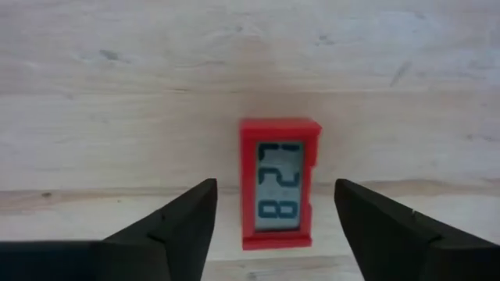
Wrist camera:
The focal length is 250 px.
[request] What lateral correction lines the TCP up with the grey digit display at 280,154? Give it in cm. Digits only. Use signs: + is right.
[reply] 0.2
[request] Depth to the grey digit display at 280,154, please. Give it in cm. Digits only.
[reply] 11.1
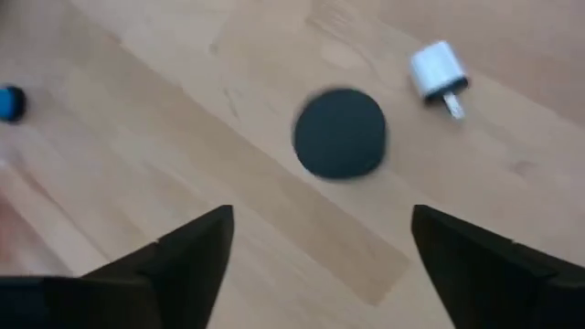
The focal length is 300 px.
[request] What lateral correction lines the TCP up with the thin metal prong at 458,113? Give it in cm. Digits only. Use signs: + is right.
[reply] 9.9
[request] Depth to the white plug at 440,77, please. Give it in cm. Digits only.
[reply] 19.1
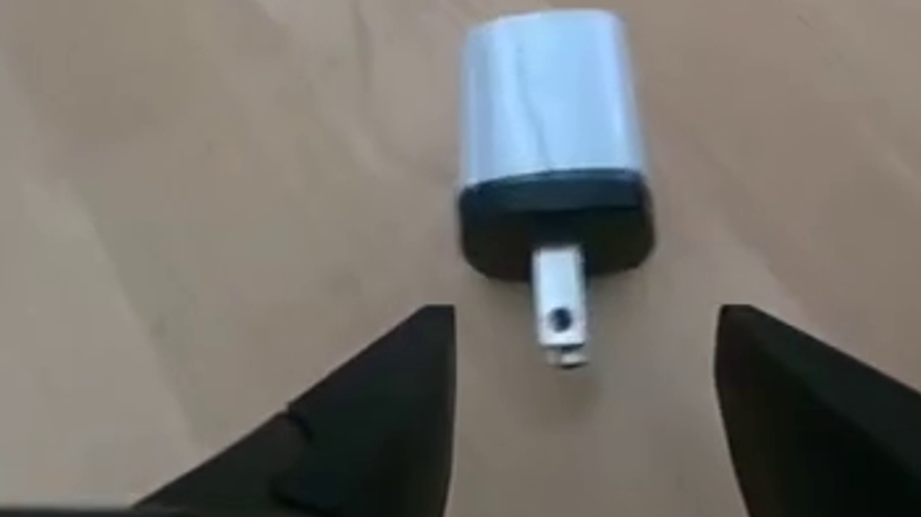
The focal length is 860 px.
[request] What lateral correction lines the TCP up with the small charger plug at 554,200? Give it in cm. Digits only. Use signs: + is right.
[reply] -0.3
[request] Depth to the small charger plug at 554,200, please. Give it in cm. Digits only.
[reply] 11.8
